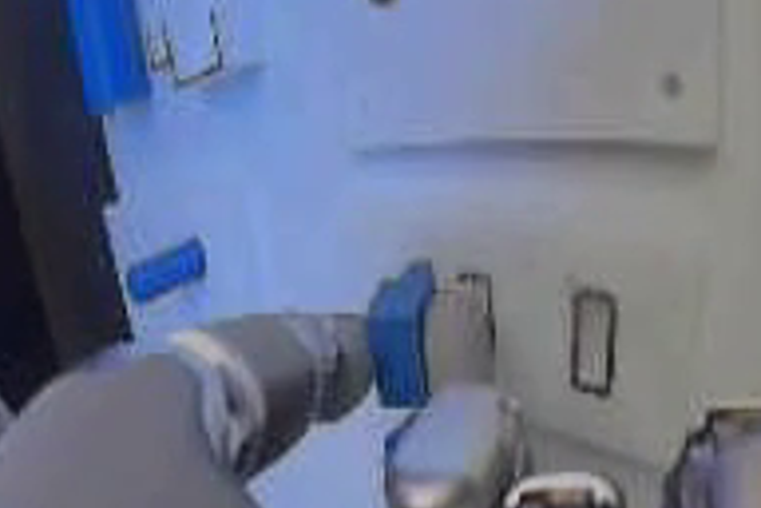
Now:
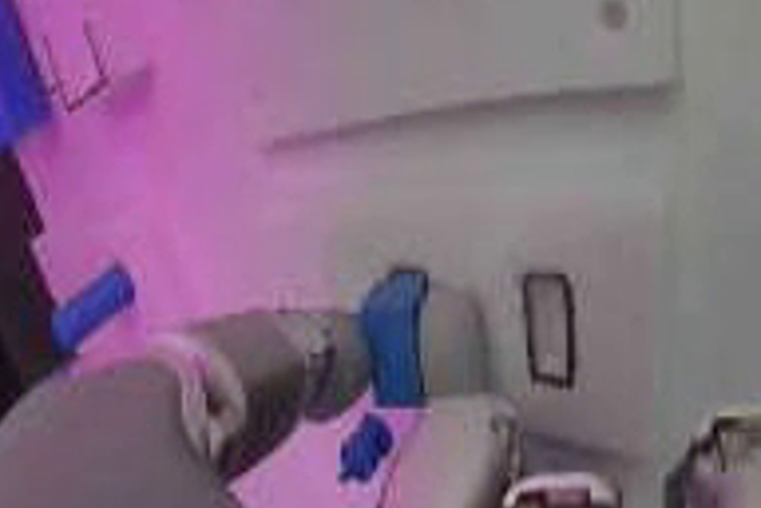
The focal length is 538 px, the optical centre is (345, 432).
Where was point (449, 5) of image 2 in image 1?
[540, 58]
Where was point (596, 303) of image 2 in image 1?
[630, 324]
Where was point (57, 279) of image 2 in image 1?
[129, 243]
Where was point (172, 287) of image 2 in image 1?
[244, 268]
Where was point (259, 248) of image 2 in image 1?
[338, 242]
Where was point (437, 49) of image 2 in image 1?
[526, 92]
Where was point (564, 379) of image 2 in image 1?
[602, 388]
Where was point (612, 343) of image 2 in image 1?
[643, 361]
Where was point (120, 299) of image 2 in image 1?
[189, 273]
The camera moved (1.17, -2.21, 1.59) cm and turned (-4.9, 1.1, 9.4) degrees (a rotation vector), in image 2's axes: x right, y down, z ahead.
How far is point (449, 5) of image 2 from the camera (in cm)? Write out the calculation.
Match in image 1: (540, 58)
Lens distortion: too large to triangulate
Estimated depth: about 9.3 cm
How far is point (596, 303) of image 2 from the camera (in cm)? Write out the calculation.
Match in image 1: (630, 324)
Lens distortion: too large to triangulate
Estimated depth: about 10.9 cm
